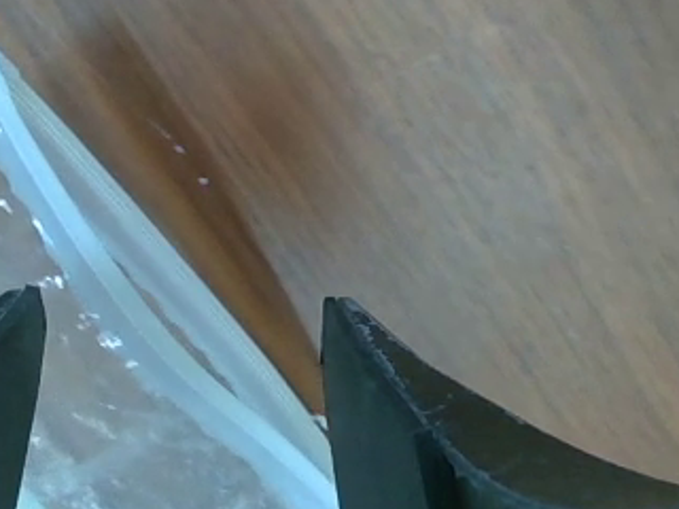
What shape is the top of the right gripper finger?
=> Tapered to a narrow tip
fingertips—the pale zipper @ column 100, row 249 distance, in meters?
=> 0.026 m
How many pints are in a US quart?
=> Two pints
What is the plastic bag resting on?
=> The plastic bag is resting on a wood-grain surface.
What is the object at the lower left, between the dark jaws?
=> A clear plastic zip bag
